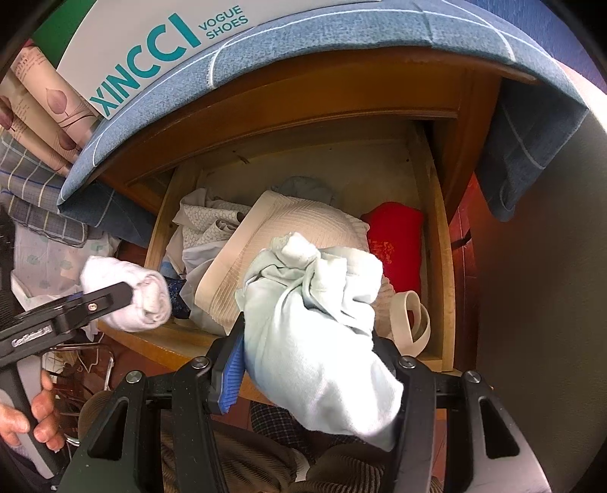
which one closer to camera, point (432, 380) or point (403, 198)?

point (432, 380)

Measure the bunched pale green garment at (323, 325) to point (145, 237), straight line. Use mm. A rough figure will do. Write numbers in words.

three hundred seventy millimetres

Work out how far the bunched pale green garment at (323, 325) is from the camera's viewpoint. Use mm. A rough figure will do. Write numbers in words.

eighty-four millimetres

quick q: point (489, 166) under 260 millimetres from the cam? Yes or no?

yes

